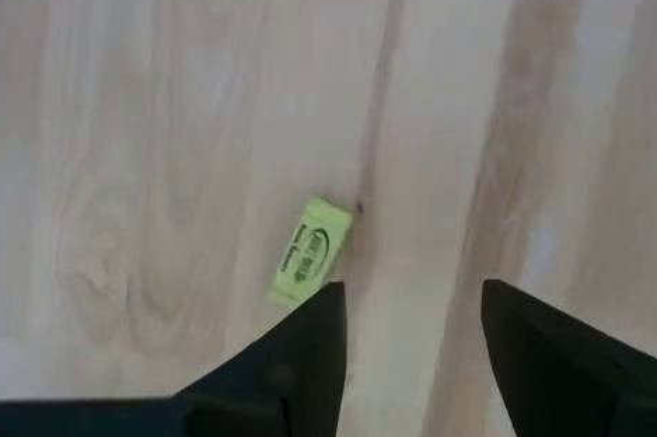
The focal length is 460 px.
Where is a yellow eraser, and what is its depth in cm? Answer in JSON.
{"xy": [320, 231], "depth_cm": 17.9}
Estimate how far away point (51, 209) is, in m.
0.188
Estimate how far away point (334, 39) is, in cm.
17.0
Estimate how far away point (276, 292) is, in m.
0.184
